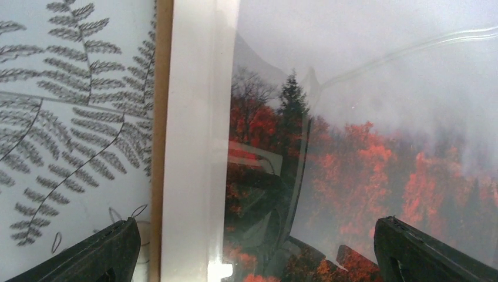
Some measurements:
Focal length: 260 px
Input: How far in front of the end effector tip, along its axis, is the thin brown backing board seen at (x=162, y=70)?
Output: About 2.8 centimetres
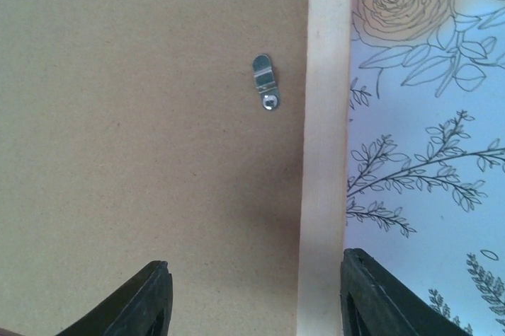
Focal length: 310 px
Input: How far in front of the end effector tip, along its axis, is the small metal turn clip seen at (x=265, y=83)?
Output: About 5.9 centimetres
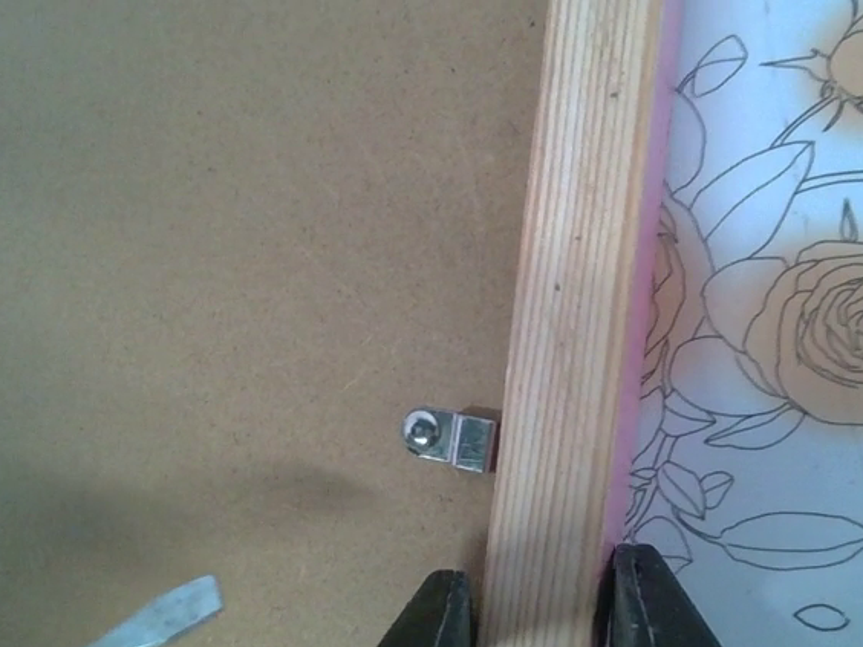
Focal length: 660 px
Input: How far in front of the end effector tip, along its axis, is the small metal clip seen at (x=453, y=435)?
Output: About 1.3 centimetres
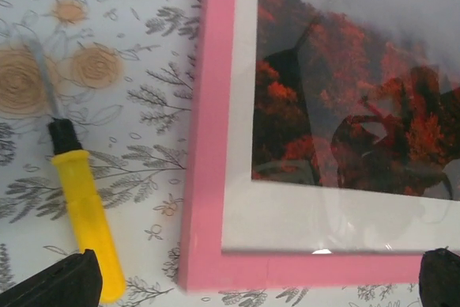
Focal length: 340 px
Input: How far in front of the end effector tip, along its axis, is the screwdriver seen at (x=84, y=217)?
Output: About 7.0 centimetres
